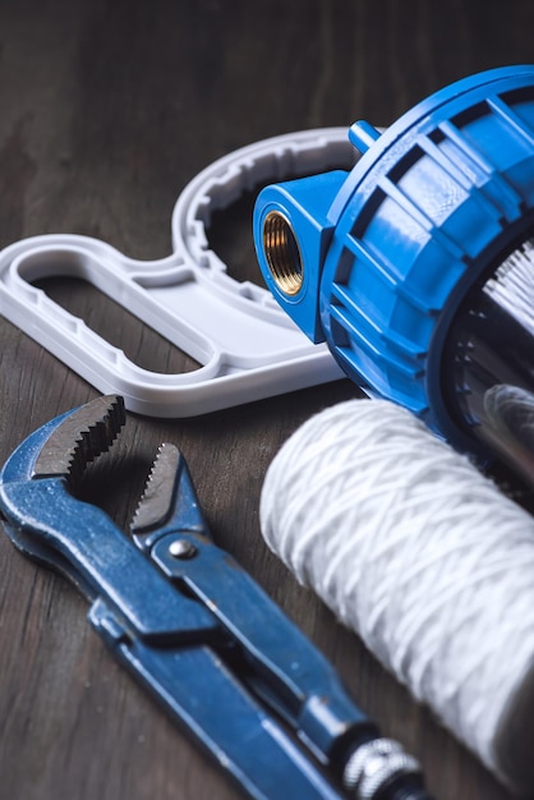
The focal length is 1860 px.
The object referred to as the brass threaded insert is roughly 3 cm long.
The distance between the lens and the brass threaded insert is 61 cm.
